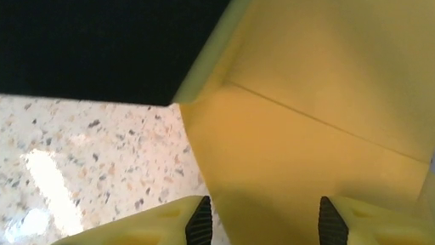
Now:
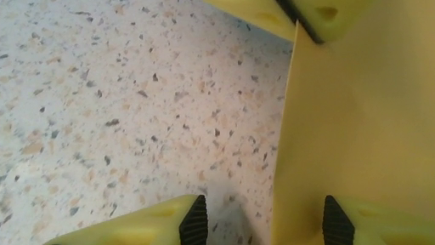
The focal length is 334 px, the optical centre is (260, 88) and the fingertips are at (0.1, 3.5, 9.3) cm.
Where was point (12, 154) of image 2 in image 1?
[19, 163]
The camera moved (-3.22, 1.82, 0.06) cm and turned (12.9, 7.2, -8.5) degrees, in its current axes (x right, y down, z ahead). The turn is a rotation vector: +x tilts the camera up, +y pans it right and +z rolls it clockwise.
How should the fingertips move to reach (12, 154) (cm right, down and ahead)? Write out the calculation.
In image 1: (19, 163)
Lens distortion: small
Corrected for the turn = (19, 163) rotated by (-12.9, -7.2, 8.5) degrees = (-90, 213)
Parallax in x = -90 − 12 = -102 px
Pixels from centre = -90 − 260 = -350 px
Depth = (focal length × move right − pixels from centre × move ahead) ÷ parallax = (334 × (-3.22) − (-350) × 0.06) ÷ (-102) = (-1075.48 − (-21)) ÷ (-102) = -1054.48 ÷ (-102) = 10.3 cm
Right of the camera = (x − centre x) × depth ÷ focal length = (12 − 260) × 10.3 ÷ 334 = -7.6 cm
Down from the camera = (y − centre y) × depth ÷ focal length = (154 − 88) × 10.3 ÷ 334 = 2.0 cm
Offset = (right, down, depth) − fingertips = (-7.6, 2.0, 10.3) − (0.1, 3.5, 9.3) = (-7.7, -1.5, 1.0) cm
Would closing now pinch that exact spot? no
